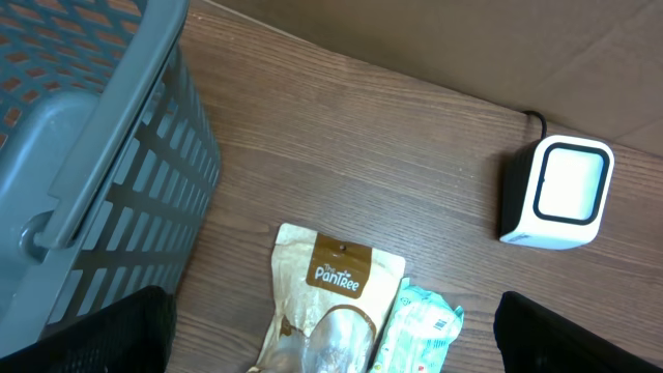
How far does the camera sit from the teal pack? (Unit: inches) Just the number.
14.7
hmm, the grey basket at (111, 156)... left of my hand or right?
left
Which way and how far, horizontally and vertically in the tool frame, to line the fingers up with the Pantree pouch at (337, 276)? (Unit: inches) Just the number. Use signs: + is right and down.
(0.2, 7.0)
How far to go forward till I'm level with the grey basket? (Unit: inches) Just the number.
2.7
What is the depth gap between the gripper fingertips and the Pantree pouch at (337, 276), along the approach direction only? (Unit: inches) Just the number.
8.5
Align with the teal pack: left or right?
right
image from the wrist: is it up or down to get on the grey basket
up
